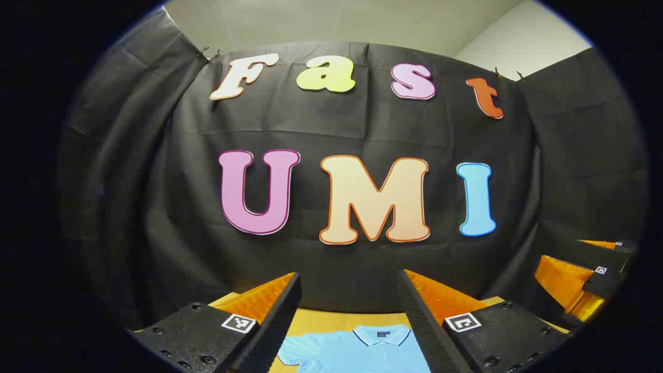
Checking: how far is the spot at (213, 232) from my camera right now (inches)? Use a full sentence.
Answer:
The estimated depth of the spot at (213, 232) from the camera is 24.1 inches.
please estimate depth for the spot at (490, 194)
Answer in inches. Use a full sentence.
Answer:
The camera sees the spot at (490, 194) at a depth of 21.0 inches.
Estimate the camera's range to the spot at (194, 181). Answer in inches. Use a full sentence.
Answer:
Measured from the camera, the spot at (194, 181) is 25.3 inches away.
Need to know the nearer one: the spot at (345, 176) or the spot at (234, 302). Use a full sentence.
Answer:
The spot at (345, 176) and the spot at (234, 302) differ in depth, and the closer of them is the spot at (234, 302).
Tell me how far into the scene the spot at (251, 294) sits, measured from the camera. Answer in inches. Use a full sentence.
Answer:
The camera is separated from the spot at (251, 294) by 4.0 inches.
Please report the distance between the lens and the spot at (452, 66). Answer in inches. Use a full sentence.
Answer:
The camera's distance to the spot at (452, 66) comes out to 27.8 inches.
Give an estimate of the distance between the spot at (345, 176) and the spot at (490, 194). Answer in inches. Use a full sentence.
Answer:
From the spot at (345, 176) to the spot at (490, 194) it is 20.2 inches.
